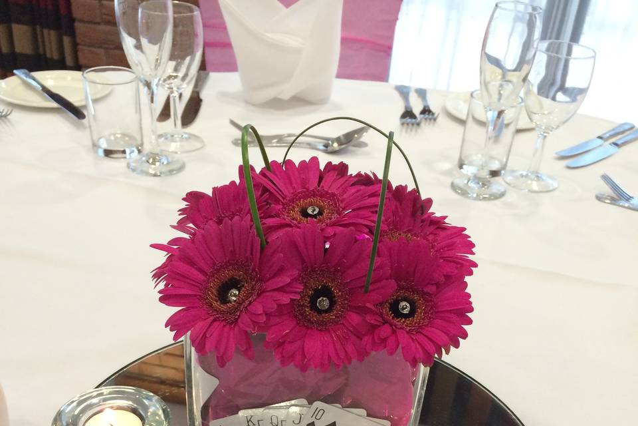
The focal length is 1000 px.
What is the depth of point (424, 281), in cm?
76.6
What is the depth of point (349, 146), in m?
1.276
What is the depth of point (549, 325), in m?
1.009
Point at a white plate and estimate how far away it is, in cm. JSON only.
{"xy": [462, 107], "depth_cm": 140.2}
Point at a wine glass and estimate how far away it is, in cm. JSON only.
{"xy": [552, 102], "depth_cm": 119.4}
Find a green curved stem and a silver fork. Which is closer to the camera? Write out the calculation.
Green curved stem: pixel (379, 212), depth ≈ 74.9 cm
Silver fork: pixel (408, 110), depth ≈ 138.4 cm
Compare the depths: 74.9 < 138.4
Closer to the camera: green curved stem
